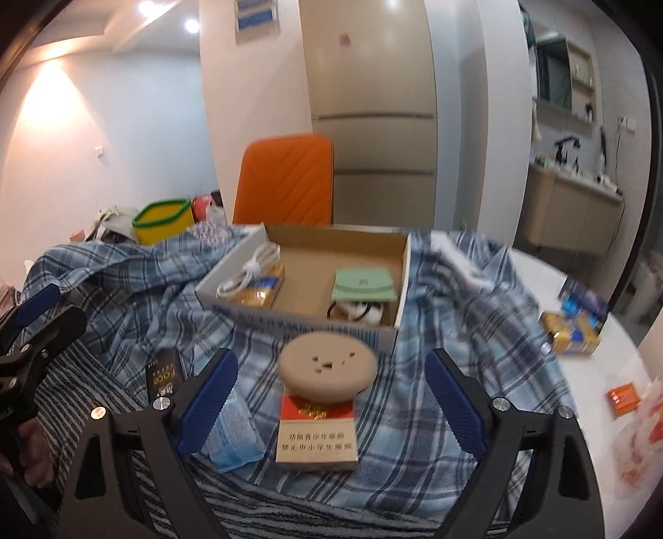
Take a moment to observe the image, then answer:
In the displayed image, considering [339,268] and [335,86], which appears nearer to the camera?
[339,268]

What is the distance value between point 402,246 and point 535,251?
1699 mm

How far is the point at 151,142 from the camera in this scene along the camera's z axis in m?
2.008

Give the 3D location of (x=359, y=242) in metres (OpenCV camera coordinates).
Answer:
(0.043, -0.056, 0.378)

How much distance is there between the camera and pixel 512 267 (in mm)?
320

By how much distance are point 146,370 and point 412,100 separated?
1104 mm

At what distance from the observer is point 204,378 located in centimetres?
7.9

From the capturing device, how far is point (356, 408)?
193 mm

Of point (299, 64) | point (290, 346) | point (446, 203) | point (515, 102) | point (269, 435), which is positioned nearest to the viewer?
point (269, 435)

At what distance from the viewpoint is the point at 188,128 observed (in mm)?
2465

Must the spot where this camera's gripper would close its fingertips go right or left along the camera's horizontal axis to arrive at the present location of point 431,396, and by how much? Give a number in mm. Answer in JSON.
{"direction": "right", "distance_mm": 79}

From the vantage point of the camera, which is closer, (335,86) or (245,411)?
(245,411)

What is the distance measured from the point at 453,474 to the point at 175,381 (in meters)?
0.247

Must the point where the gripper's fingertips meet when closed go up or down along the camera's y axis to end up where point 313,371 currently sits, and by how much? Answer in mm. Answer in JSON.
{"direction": "down", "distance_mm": 33}

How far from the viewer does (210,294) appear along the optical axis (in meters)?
0.305

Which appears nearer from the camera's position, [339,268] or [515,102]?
[339,268]

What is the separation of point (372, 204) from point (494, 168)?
1.997ft

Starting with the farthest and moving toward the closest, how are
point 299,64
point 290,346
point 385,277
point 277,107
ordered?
point 277,107 → point 299,64 → point 385,277 → point 290,346

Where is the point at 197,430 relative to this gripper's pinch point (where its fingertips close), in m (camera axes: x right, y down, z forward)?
(-0.045, 0.013, -0.065)

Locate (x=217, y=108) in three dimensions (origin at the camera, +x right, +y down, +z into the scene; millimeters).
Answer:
(-792, -1191, 1350)

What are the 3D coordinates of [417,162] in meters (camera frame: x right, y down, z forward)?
(0.351, -0.481, 0.923)

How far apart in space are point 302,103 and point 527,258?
4.859 feet

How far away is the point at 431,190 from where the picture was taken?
0.980m

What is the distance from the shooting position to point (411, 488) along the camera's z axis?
0.399 feet

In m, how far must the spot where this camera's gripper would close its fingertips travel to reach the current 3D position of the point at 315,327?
0.114

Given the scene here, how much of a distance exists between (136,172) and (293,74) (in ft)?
6.615

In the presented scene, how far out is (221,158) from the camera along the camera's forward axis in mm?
1581
